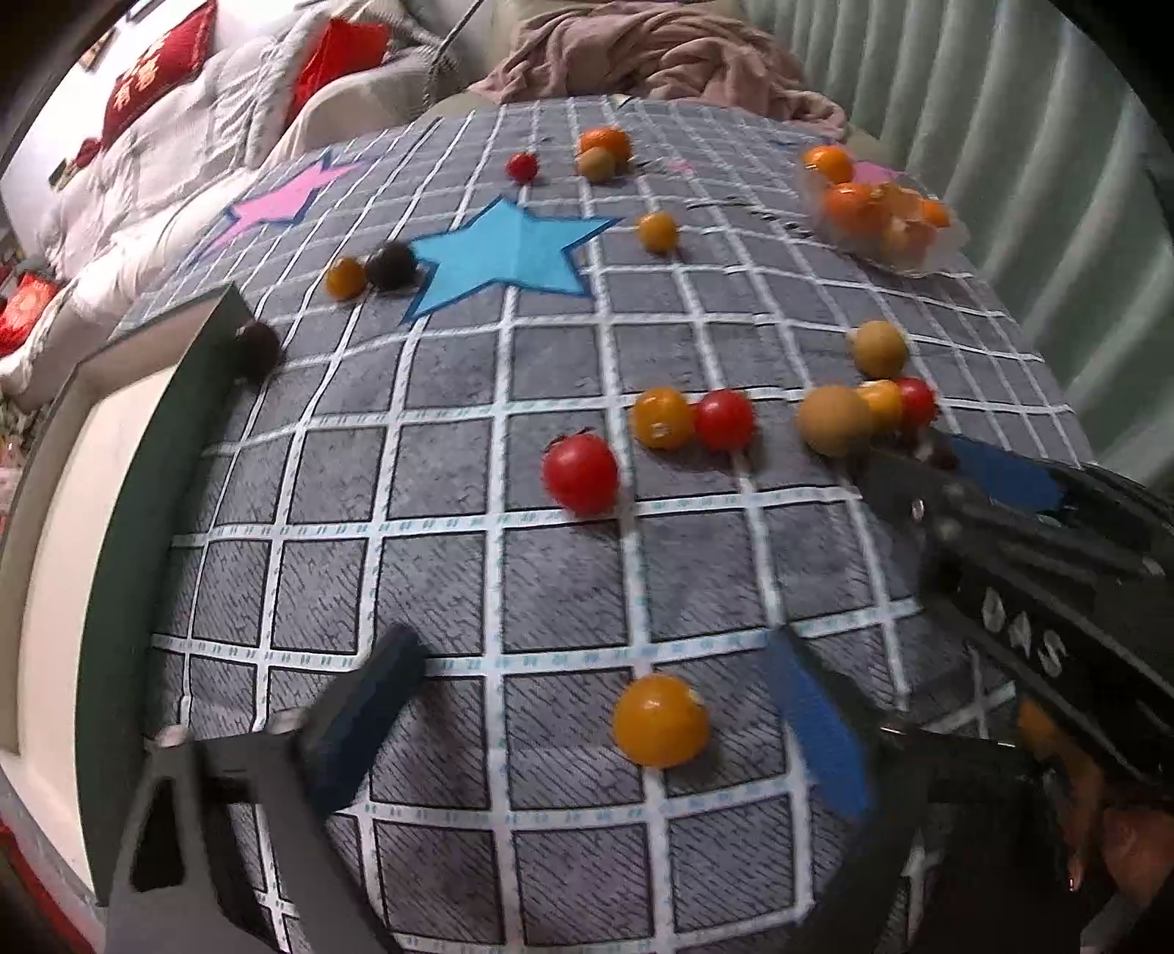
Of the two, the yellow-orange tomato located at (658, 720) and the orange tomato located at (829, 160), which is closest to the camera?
The yellow-orange tomato, I think.
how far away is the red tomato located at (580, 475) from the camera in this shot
The depth is 0.122 meters.
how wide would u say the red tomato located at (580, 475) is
Around 0.021 meters across.
